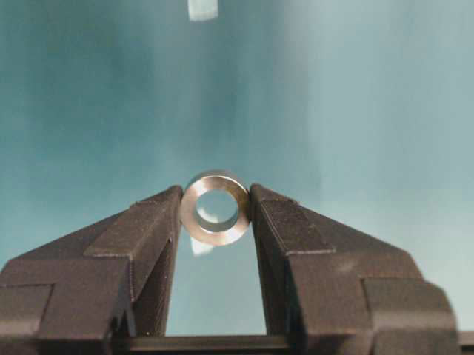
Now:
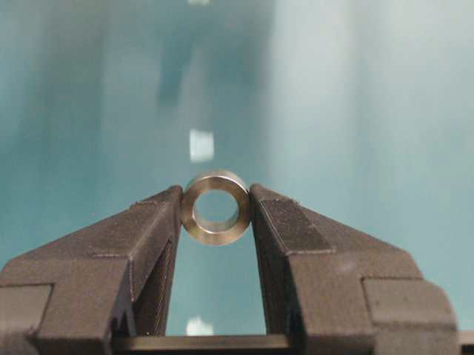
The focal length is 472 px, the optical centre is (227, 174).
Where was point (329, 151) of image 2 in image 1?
[358, 55]
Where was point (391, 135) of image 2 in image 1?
[433, 36]
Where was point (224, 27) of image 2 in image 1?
out of view
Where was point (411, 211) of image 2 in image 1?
[444, 127]
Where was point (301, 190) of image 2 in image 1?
[322, 102]
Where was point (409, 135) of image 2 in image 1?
[455, 36]
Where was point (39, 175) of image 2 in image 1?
[25, 83]
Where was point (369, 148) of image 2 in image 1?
[405, 51]
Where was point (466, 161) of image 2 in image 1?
out of view
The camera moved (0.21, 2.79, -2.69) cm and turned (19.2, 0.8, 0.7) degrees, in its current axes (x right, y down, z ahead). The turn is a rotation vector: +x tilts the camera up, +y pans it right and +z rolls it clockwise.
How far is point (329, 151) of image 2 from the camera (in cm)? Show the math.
Same point in image 1: (358, 55)
Lens distortion: small
Corrected for the turn = (358, 55) rotated by (-19.2, -0.8, -0.7) degrees = (347, 214)
Parallax in y = 214 - 151 = 63 px
Pixels from centre = 214 - 174 = 40 px
Depth = (focal length · move down - pixels from centre · move ahead) / parallax = (472 · 2.79 - 40 · (-2.69)) / 63 = (1316.88 - (-107.6)) / 63 = 1424.48 / 63 = 22.6 cm
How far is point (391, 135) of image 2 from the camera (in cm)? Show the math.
Same point in image 1: (433, 36)
Lens distortion: small
Corrected for the turn = (433, 36) rotated by (-19.2, -0.8, -0.7) degrees = (417, 196)
Parallax in y = 196 - 135 = 61 px
Pixels from centre = 196 - 174 = 22 px
Depth = (focal length · move down - pixels from centre · move ahead) / parallax = (472 · 2.79 - 22 · (-2.69)) / 61 = (1316.88 - (-59.18)) / 61 = 1376.06 / 61 = 22.6 cm
